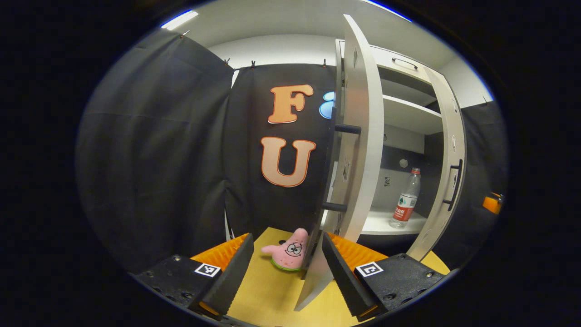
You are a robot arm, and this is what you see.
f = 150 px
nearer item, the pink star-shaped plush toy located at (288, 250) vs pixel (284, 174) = pink star-shaped plush toy located at (288, 250)
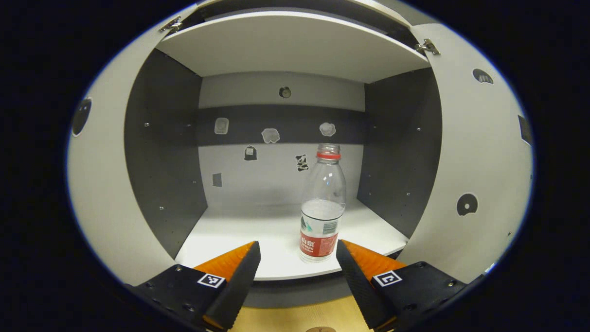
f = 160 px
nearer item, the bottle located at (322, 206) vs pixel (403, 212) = bottle located at (322, 206)
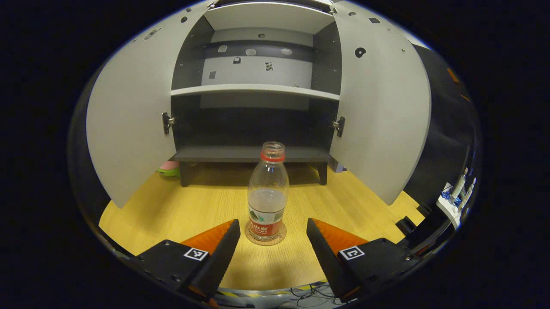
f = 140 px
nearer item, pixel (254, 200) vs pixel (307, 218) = pixel (254, 200)
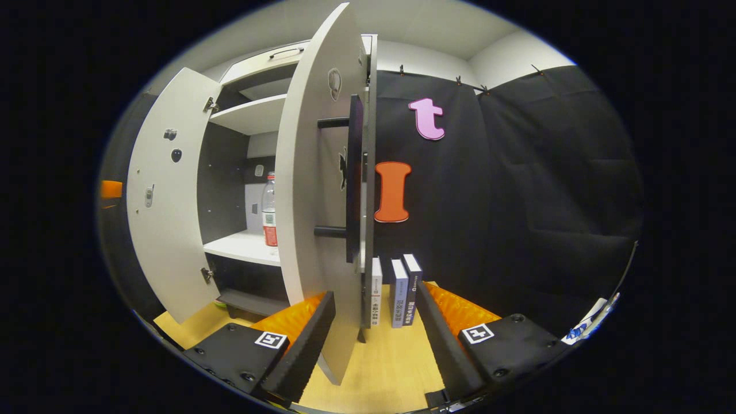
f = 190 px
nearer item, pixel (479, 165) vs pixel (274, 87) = pixel (274, 87)
